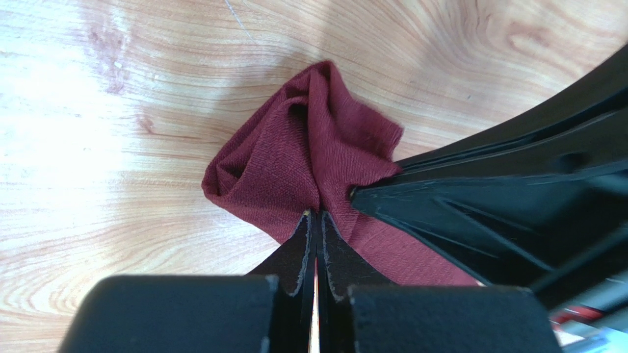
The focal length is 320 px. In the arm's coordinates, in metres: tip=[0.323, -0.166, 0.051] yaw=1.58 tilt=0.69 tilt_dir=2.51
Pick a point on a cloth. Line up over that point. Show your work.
Cloth: pixel (310, 148)
Spot straight below the gripper: (285, 190)
Offset right in the picture ~ -0.002 m
Offset up in the picture ~ 0.034 m
Picture right, in the arm's axes = (cos(yaw), sin(yaw)) = (cos(1.58), sin(1.58)) = (-0.009, 1.000)
Picture up, in the arm's axes = (-sin(yaw), cos(yaw)) = (-1.000, -0.009)
Move = offset right * picture right + offset up * picture up = -0.002 * (-0.009, 1.000) + 0.034 * (-1.000, -0.009) = (-0.034, -0.002) m
Target = tip + move = (0.323, -0.166) + (-0.034, -0.002) = (0.289, -0.168) m
Length of the move = sqrt((-0.034)**2 + (-0.002)**2) = 0.034 m
Already lined up (within 0.02 m)? 0.034 >= 0.02, so no
